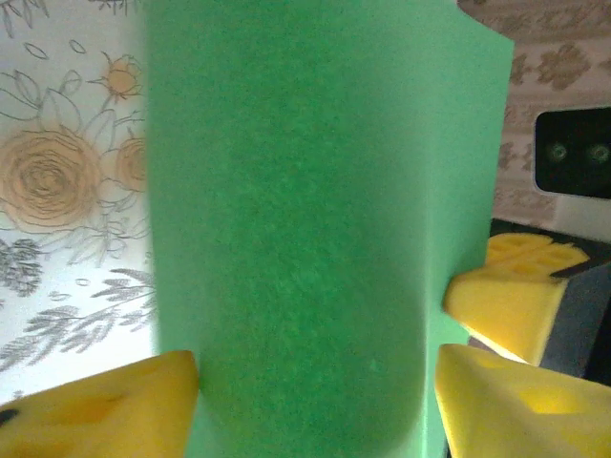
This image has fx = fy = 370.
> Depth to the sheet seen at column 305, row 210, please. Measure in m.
~0.084 meters.
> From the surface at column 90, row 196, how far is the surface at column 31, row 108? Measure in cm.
~4.0 centimeters.
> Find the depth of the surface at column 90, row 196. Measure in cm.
~16.2 centimeters.
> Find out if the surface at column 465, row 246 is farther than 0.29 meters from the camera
No.
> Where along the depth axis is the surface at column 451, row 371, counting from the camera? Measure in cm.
~8.6 centimeters.
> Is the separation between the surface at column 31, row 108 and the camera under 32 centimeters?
Yes.
